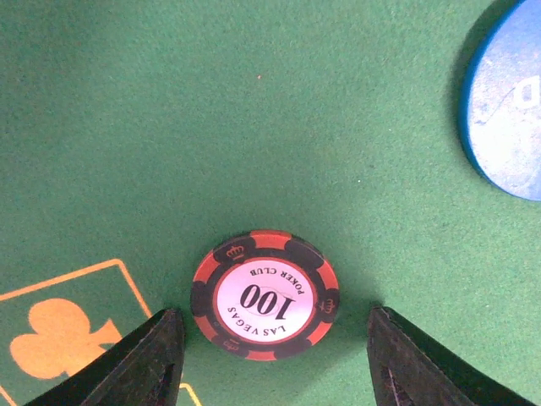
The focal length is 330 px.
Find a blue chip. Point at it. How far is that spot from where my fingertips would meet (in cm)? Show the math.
Where the fingertips would meet: at (276, 326), depth: about 9.5 cm
Blue chip: at (500, 109), depth: about 7.2 cm
Forward = object depth - fingertip depth = 7.2 - 9.5 = -2.3 cm
Right of the fingertips: about 4.9 cm
Down from the fingertips: about -5.6 cm
Total distance = sqrt(forward^2 + right^2 + down^2) = sqrt((-2.3)^2 + 4.9^2 + (-5.6)^2) = 7.8 cm
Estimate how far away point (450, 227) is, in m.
0.09
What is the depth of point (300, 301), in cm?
8.9
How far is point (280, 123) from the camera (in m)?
0.08
